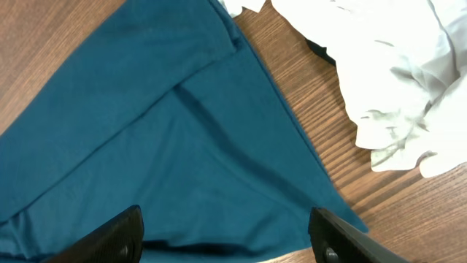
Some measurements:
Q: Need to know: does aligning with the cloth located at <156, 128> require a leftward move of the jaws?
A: yes
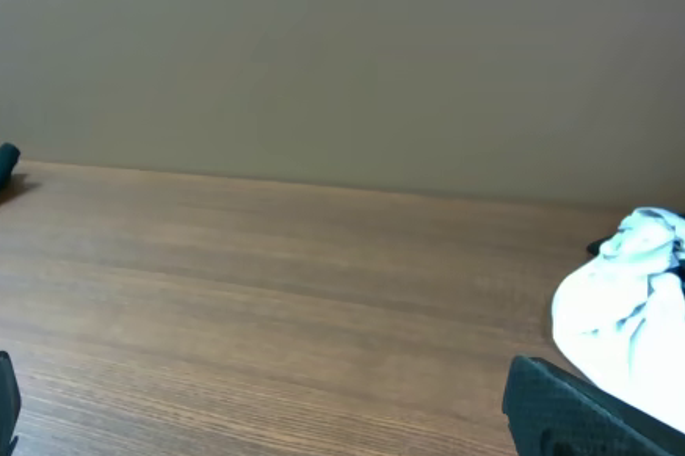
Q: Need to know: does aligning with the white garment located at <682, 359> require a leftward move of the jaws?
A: no
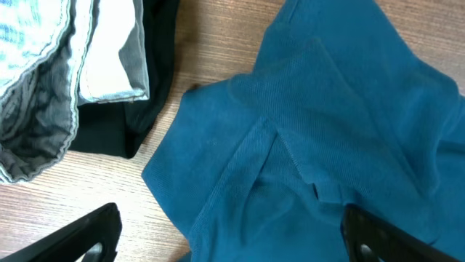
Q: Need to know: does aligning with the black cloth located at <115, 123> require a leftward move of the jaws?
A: yes
